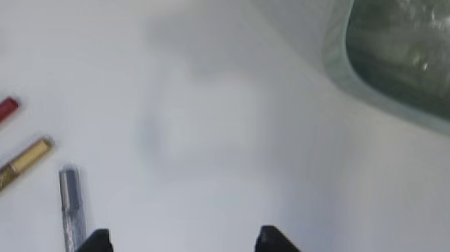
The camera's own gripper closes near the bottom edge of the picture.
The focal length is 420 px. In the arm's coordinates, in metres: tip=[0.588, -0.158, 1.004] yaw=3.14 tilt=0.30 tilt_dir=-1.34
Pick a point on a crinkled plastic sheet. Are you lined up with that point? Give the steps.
Crinkled plastic sheet: pixel (416, 21)
Going straight down, the gripper lands at: (195, 146)
Error right in the image ≈ 0.163 m
Error up in the image ≈ 0.092 m
Image right, in the arm's axes = (cos(yaw), sin(yaw)) = (cos(3.14), sin(3.14)) = (-1.000, 0.002)
Image up, in the arm's axes = (-sin(yaw), cos(yaw)) = (-0.002, -1.000)
Move = error right × image right + error up × image up = 0.163 × (-1.000, 0.002) + 0.092 × (-0.002, -1.000) = (-0.163, -0.092) m
New position = tip + move = (0.588, -0.158) + (-0.163, -0.092) = (0.425, -0.250) m
Length of the move = √((-0.163)² + (-0.092)²) = 0.187 m
Lined up (within 0.02 m)? 0.187 ≥ 0.02, so no
